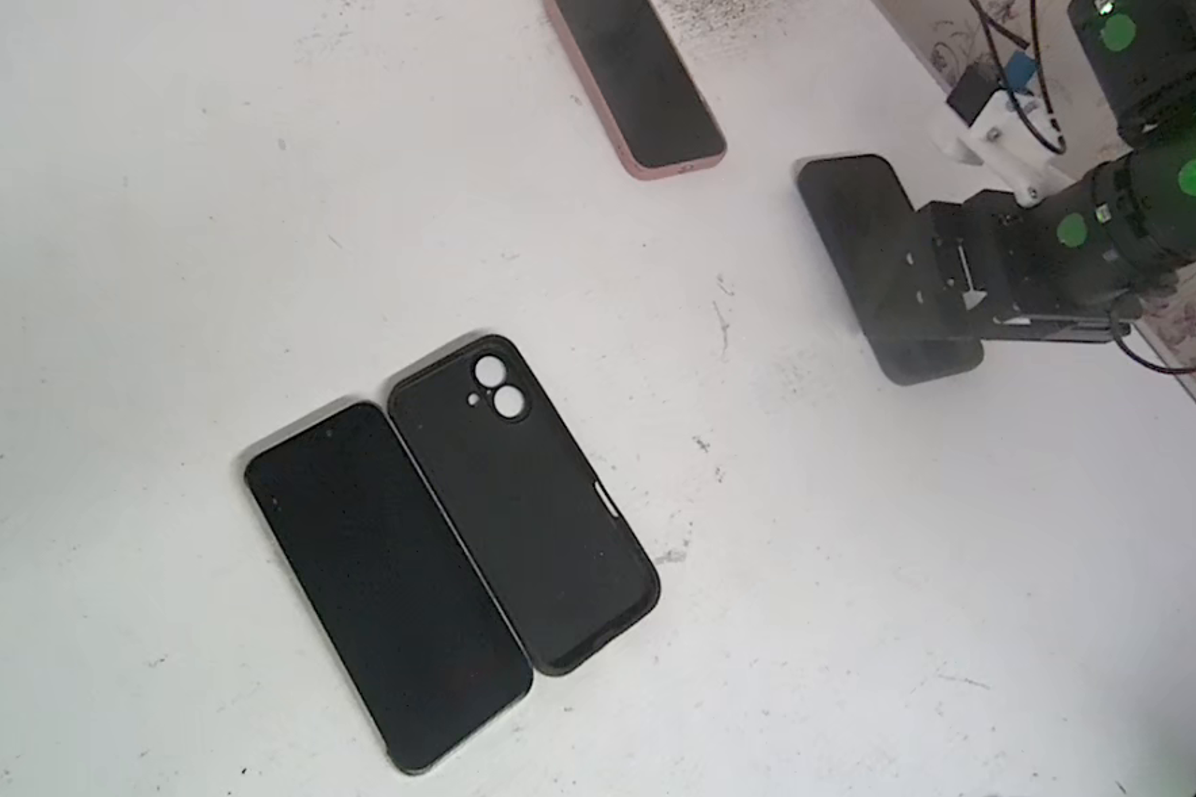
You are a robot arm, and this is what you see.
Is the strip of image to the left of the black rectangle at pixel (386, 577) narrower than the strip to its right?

yes

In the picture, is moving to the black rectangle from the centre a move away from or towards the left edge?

towards

